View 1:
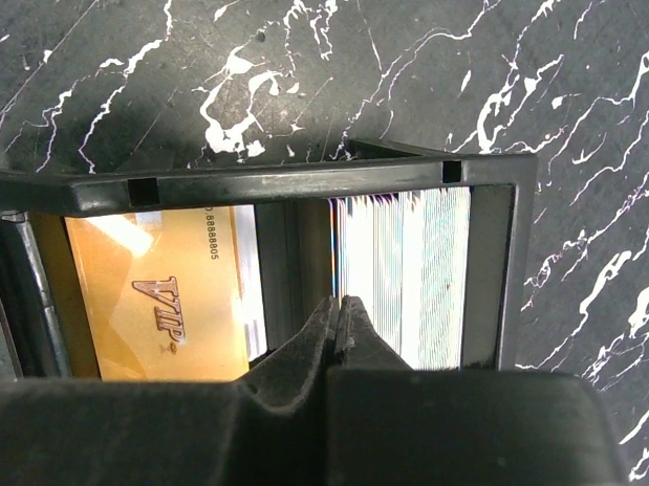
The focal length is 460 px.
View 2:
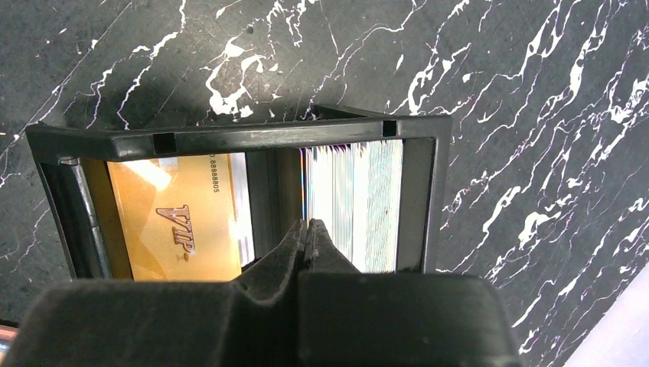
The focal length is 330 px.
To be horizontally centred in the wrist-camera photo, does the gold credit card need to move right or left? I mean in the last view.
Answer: right
